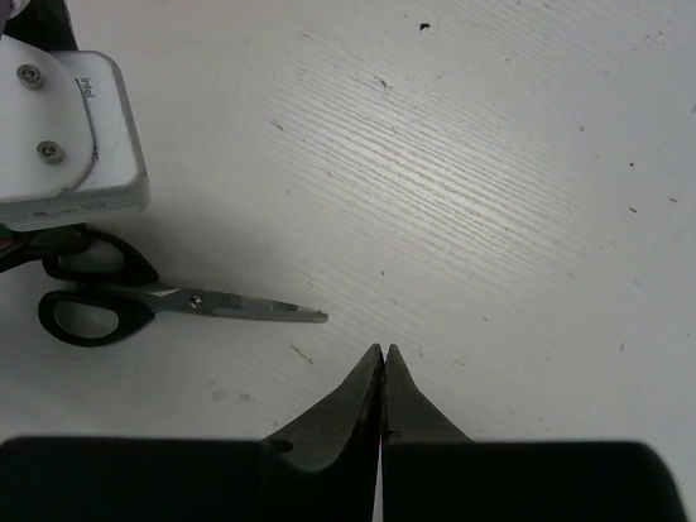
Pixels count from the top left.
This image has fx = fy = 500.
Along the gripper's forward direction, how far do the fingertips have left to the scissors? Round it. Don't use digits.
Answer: Nine centimetres.
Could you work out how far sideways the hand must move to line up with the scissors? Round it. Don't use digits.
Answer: Left by fifteen centimetres.
